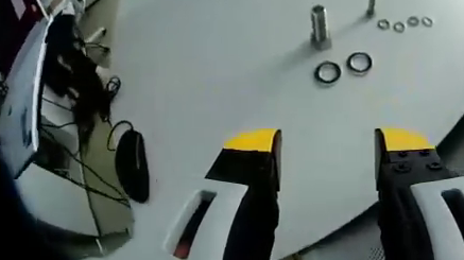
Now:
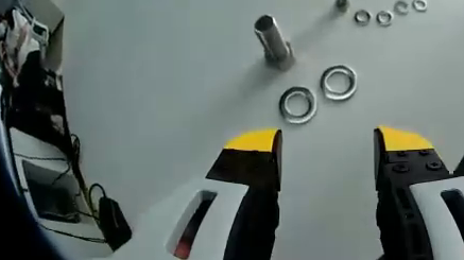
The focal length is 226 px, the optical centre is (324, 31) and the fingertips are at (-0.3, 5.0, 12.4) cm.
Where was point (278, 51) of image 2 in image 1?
[323, 32]
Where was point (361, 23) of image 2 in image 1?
[382, 28]
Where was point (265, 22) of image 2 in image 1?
[318, 9]
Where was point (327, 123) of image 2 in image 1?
[348, 89]
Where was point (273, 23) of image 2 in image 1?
[323, 11]
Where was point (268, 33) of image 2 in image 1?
[320, 15]
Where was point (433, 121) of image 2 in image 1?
[423, 108]
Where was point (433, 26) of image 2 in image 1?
[436, 38]
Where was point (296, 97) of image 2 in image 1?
[328, 68]
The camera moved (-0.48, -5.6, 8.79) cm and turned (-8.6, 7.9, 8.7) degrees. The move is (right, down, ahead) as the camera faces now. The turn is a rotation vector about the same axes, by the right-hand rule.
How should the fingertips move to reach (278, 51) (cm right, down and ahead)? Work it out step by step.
In image 1: (323, 32)
Lens distortion: small
With the camera's turn undone = (323, 32) rotated by (8.6, -7.9, -8.7) degrees = (289, 0)
Shift in y = 0 − 51 = -51 px
Pixels from centre = 0 − 31 = -31 px
Depth = (focal length × move down − pixels from centre × move ahead) / shift = (226 × (-5.6) − (-31) × 8.79) / (-51) = (-1265.6 − (-272.49)) / (-51) = -993.11 / (-51) = 19.5 cm
Right of the camera = (x − centre x) × depth / focal length = (278 − 324) × 19.5 / 226 = -4.0 cm
Down from the camera = (y − centre y) × depth / focal length = (51 − 31) × 19.5 / 226 = 1.7 cm
Offset = (right, down, depth) − fingertips = (-4.0, 1.7, 19.5) − (-0.3, 5.0, 12.4) = (-3.7, -3.3, 7.1) cm
Between the fingers? no
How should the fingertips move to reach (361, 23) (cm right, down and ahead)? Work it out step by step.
In image 1: (382, 28)
Lens distortion: small
With the camera's turn undone = (382, 28) rotated by (8.6, -7.9, -8.7) degrees = (347, -12)
Shift in y = -12 − 23 = -35 px
Pixels from centre = -12 − 31 = -43 px
Depth = (focal length × move down − pixels from centre × move ahead) / shift = (226 × (-5.6) − (-43) × 8.79) / (-35) = (-1265.6 − (-377.97)) / (-35) = -887.63 / (-35) = 25.4 cm
Right of the camera = (x − centre x) × depth / focal length = (361 − 324) × 25.4 / 226 = 4.2 cm
Down from the camera = (y − centre y) × depth / focal length = (23 − 31) × 25.4 / 226 = -0.9 cm
Offset = (right, down, depth) − fingertips = (4.2, -0.9, 25.4) − (-0.3, 5.0, 12.4) = (4.5, -5.9, 13.0) cm
Between the fingers? no
